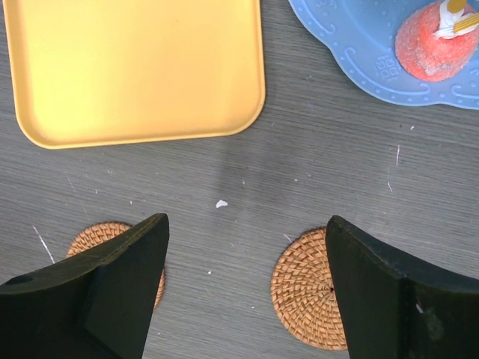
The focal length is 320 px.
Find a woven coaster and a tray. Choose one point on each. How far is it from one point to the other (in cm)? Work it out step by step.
Woven coaster: pixel (302, 291), depth ≈ 27.6 cm
Tray: pixel (137, 70), depth ≈ 28.0 cm
Gap in the image plane ≈ 23.8 cm
Depth gap = 28.0 − 27.6 = 0.4 cm
Distance = √(gap in the image plane² + depth gap²) = √(23.8² + 0.4²) = 23.8 cm
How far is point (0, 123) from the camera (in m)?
0.299
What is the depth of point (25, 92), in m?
0.288
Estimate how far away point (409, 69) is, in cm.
24.6
